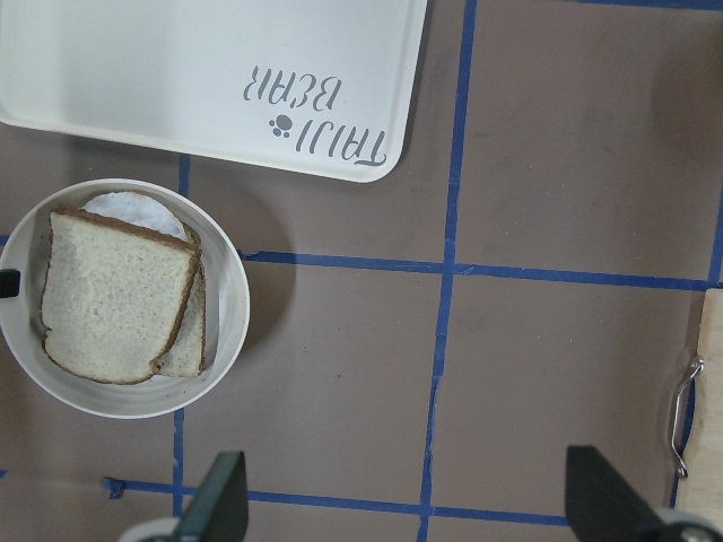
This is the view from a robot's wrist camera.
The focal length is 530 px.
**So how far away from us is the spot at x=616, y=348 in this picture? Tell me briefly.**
Maybe 0.482 metres.

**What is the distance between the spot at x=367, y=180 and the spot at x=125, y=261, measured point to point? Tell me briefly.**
Around 0.209 metres.

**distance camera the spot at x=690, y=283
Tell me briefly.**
0.471 metres.

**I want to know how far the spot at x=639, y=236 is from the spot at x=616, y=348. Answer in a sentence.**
I get 0.104 metres.

